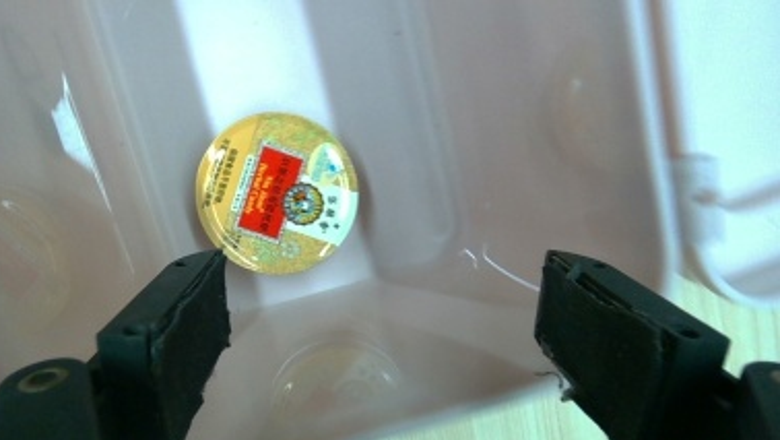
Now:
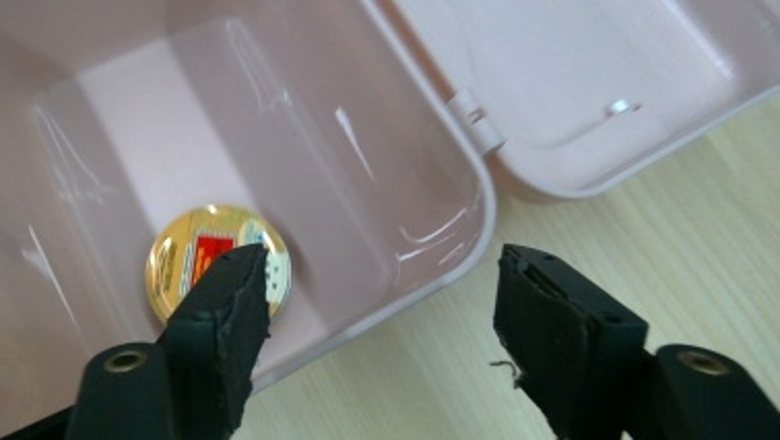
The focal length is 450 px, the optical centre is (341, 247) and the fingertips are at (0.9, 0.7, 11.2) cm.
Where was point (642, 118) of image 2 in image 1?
out of view
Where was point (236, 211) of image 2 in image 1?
[311, 128]
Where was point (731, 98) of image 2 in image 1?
out of view
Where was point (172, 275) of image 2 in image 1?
[226, 186]
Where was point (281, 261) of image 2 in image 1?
[351, 199]
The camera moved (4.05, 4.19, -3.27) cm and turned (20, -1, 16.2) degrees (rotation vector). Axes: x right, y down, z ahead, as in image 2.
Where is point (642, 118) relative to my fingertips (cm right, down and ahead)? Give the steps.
In image 1: out of view, so can't triangulate
Depth by eye: about 17.5 cm
Right of the camera = (x - centre x) * depth / focal length = (642 - 341) * 17.5 / 450 = 11.7 cm
Down from the camera = (y - centre y) * depth / focal length = (118 - 247) * 17.5 / 450 = -5.0 cm
Offset = (right, down, depth) - fingertips = (11.7, -5.0, 17.5) - (0.9, 0.7, 11.2) = (10.8, -5.7, 6.3) cm
Would closing now pinch that exact spot? no
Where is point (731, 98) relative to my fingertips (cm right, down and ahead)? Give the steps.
In image 1: out of view, so can't triangulate
Depth by eye: about 18.7 cm
Right of the camera: about 16.4 cm
Down from the camera: about -6.3 cm
Offset = (right, down, depth) - fingertips = (16.4, -6.3, 18.7) - (0.9, 0.7, 11.2) = (15.5, -7.0, 7.5) cm
Would closing now pinch that exact spot? no
